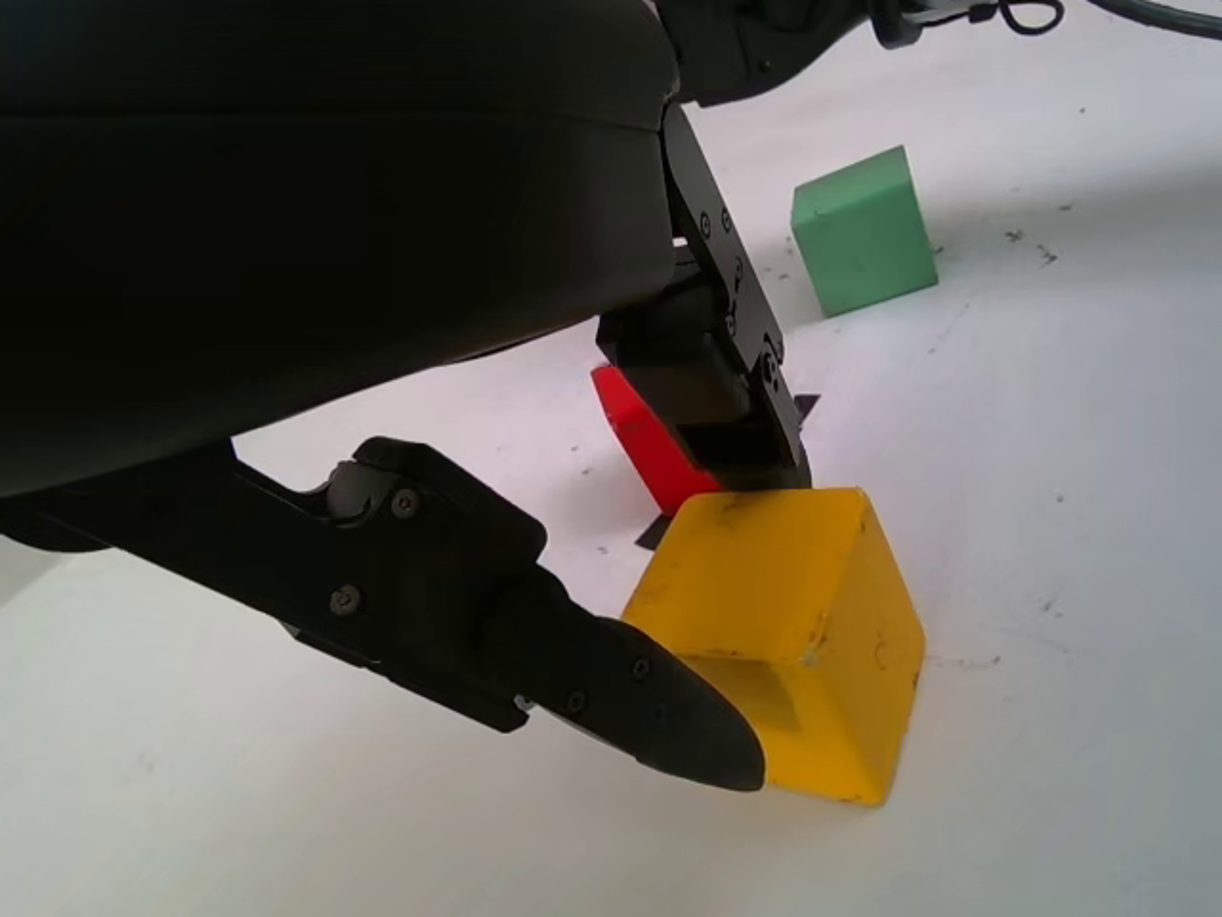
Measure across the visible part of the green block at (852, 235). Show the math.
True size ≈ 4.5 cm
Opposite edges: (801, 252), (921, 214)
Size in pixels = sqrt((921 - 801)^2 + (252 - 214)^2) = 126 px
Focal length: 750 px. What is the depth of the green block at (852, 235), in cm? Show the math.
Depth = focal length * true size / size in pixels = 750 * 4.5 / 126 = 26.8 cm
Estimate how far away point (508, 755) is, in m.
0.216
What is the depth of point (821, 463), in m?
0.244
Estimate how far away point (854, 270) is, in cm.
29.1
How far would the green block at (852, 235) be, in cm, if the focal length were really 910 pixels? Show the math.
Depth = focal length * true size / size in pixels = 910 * 4.5 / 126 = 32.5 cm
